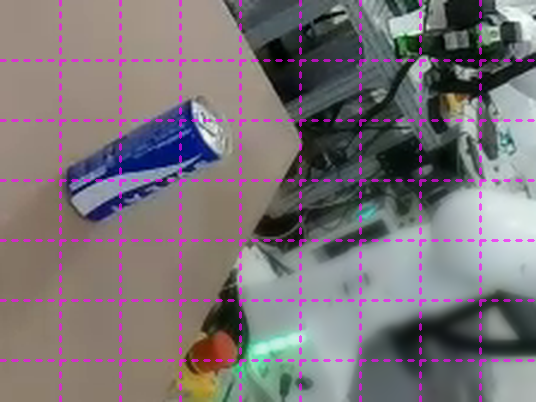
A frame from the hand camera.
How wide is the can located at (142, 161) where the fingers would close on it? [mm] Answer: 51 millimetres
